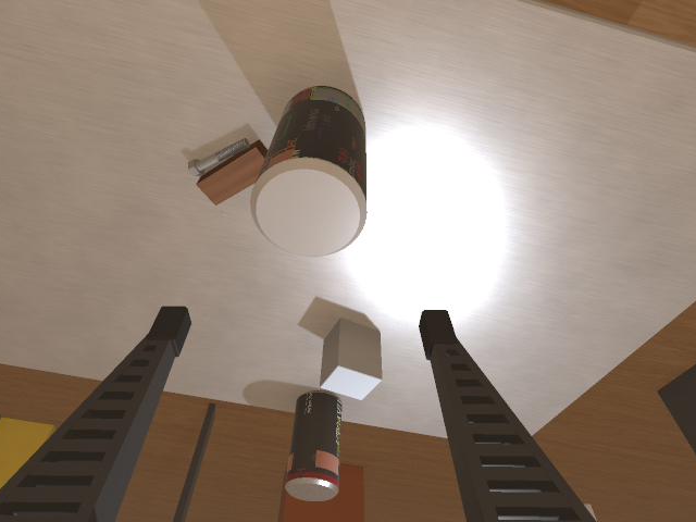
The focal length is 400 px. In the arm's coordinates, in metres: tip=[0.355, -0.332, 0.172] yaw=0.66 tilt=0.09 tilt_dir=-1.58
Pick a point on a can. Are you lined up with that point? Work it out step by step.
Can: pixel (314, 175)
Where the gripper would land: (321, 204)
Error right in the image ≈ -0.003 m
Error up in the image ≈ 0.017 m
Image right, in the arm's axes = (cos(yaw), sin(yaw)) = (cos(0.66), sin(0.66)) = (0.790, 0.613)
Image up, in the arm's axes = (-sin(yaw), cos(yaw)) = (-0.613, 0.790)
Move = error right · image right + error up · image up = -0.003 · (0.790, 0.613) + 0.017 · (-0.613, 0.790) = (-0.013, 0.012) m
New position = tip + move = (0.355, -0.332) + (-0.013, 0.012) = (0.342, -0.320) m
Distance to move = √((-0.013)² + 0.012²) = 0.018 m
Lined up (within 0.02 m)? 0.018 < 0.02, so yes
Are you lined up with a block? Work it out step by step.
Block: pixel (233, 174)
Where the gripper would land: (321, 204)
Error right in the image ≈ -0.081 m
Error up in the image ≈ -0.045 m (measured in the arm's xy plane; from this camera angle, the point appears above the landing spot)
Image right, in the arm's axes = (cos(yaw), sin(yaw)) = (cos(0.66), sin(0.66)) = (0.790, 0.613)
Image up, in the arm's axes = (-sin(yaw), cos(yaw)) = (-0.613, 0.790)
Move = error right · image right + error up · image up = -0.081 · (0.790, 0.613) + (-0.045) · (-0.613, 0.790) = (-0.036, -0.085) m
New position = tip + move = (0.355, -0.332) + (-0.036, -0.085) = (0.319, -0.417) m
Distance to move = √((-0.036)² + (-0.085)²) = 0.092 m
Lined up (within 0.02 m)? 0.092 ≥ 0.02, so no
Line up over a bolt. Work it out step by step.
Bolt: pixel (216, 157)
Where the gripper would land: (321, 204)
Error right in the image ≈ -0.094 m
Error up in the image ≈ -0.032 m (measured in the arm's xy plane; from this camera angle, the point appears above the landing spot)
Image right, in the arm's axes = (cos(yaw), sin(yaw)) = (cos(0.66), sin(0.66)) = (0.790, 0.613)
Image up, in the arm's axes = (-sin(yaw), cos(yaw)) = (-0.613, 0.790)
Move = error right · image right + error up · image up = -0.094 · (0.790, 0.613) + (-0.032) · (-0.613, 0.790) = (-0.055, -0.083) m
New position = tip + move = (0.355, -0.332) + (-0.055, -0.083) = (0.300, -0.415) m
Distance to move = √((-0.055)² + (-0.083)²) = 0.100 m
Lined up to begin with (within 0.02 m)? 0.100 ≥ 0.02, so no
